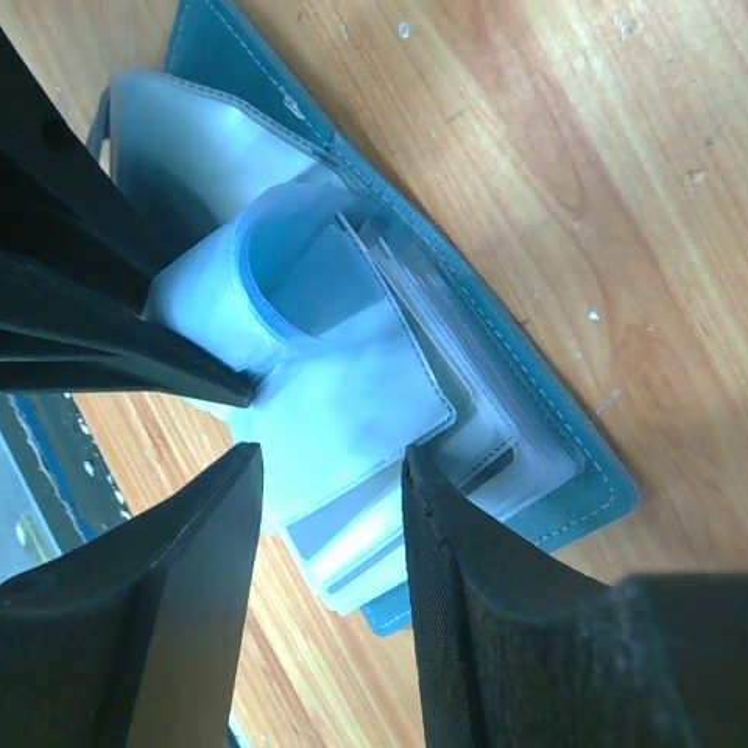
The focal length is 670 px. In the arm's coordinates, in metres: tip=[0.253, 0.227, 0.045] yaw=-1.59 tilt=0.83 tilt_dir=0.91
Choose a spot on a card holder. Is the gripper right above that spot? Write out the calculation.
Card holder: at (385, 312)
Going straight down, the gripper lands at: (365, 437)
Offset right in the picture ~ 0.001 m
Offset up in the picture ~ 0.029 m
Picture right, in the arm's axes = (cos(yaw), sin(yaw)) = (cos(-1.59), sin(-1.59)) = (-0.019, -1.000)
Picture up, in the arm's axes = (-sin(yaw), cos(yaw)) = (1.000, -0.019)
Move = offset right * picture right + offset up * picture up = 0.001 * (-0.019, -1.000) + 0.029 * (1.000, -0.019) = (0.029, -0.002) m
New position = tip + move = (0.253, 0.227) + (0.029, -0.002) = (0.282, 0.225) m
Distance to move = sqrt(0.029**2 + (-0.002)**2) = 0.029 m
Lined up (within 0.02 m)? 0.029 >= 0.02, so no
